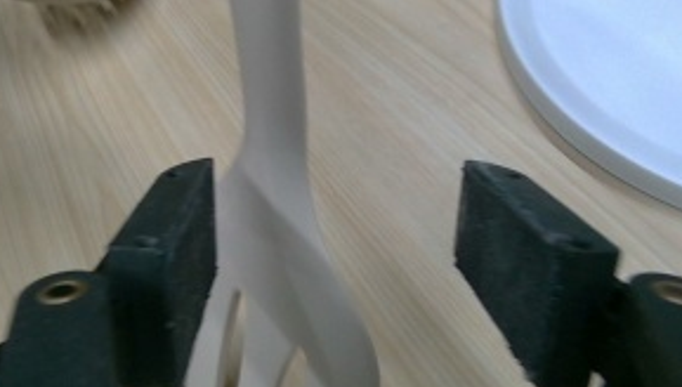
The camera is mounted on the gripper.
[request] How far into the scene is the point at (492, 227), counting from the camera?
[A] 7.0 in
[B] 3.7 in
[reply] B
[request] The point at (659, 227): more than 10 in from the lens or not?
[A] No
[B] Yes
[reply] A
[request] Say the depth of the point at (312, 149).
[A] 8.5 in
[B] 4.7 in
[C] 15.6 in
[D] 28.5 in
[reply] A
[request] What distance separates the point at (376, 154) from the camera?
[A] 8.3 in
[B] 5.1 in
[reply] A
